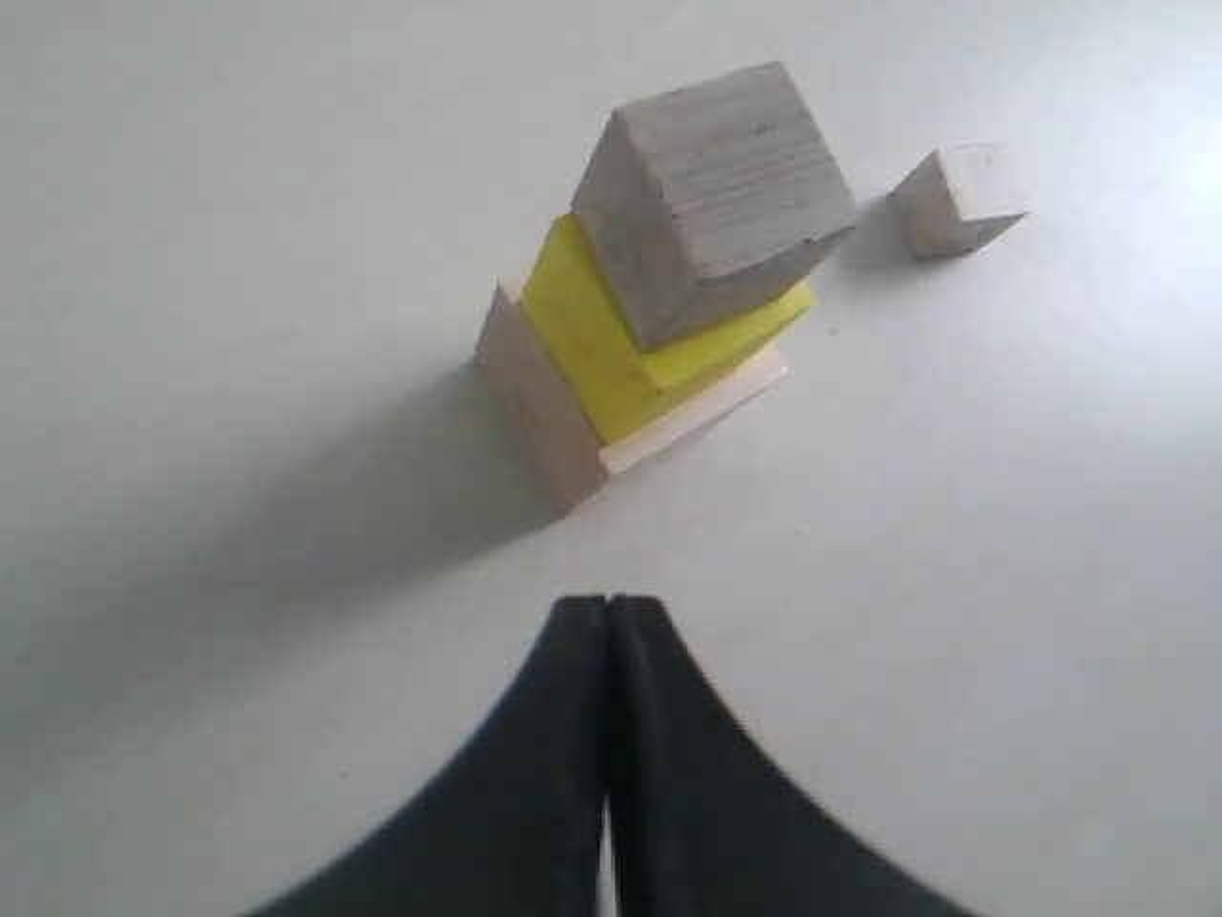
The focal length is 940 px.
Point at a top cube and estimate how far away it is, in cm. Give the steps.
Location: (711, 201)
Opposite edges: (597, 251), (824, 143)
Apparent size = √((824 − 597)² + (251 − 143)²) = 251 px
Physical size ≈ 6.6 cm
Distance from the camera = focal length × physical size / apparent size = 940 × 6.6 / 251 = 24.7 cm
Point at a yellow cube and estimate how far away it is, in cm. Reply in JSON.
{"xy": [625, 386], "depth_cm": 28.2}
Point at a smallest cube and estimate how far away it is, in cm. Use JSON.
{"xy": [957, 201], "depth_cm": 43.1}
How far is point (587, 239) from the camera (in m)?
0.270
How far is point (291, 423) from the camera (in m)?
0.373
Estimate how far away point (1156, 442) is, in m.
0.473
